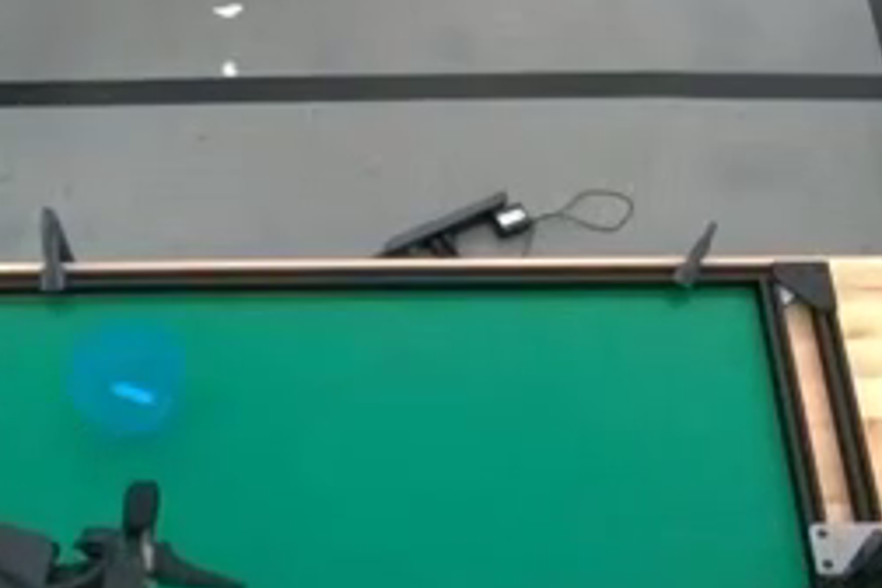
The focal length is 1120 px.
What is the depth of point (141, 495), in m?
0.87
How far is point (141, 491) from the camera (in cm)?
87.0
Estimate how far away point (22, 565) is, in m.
0.76
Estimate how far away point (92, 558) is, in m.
0.82
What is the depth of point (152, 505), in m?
0.87
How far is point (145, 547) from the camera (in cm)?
88.4
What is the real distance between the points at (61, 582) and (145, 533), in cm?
8.1
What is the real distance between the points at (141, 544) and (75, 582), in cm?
6.5
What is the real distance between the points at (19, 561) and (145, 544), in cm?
13.7
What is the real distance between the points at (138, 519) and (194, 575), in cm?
6.3
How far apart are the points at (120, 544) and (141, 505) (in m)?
0.07
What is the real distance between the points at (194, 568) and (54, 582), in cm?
10.8
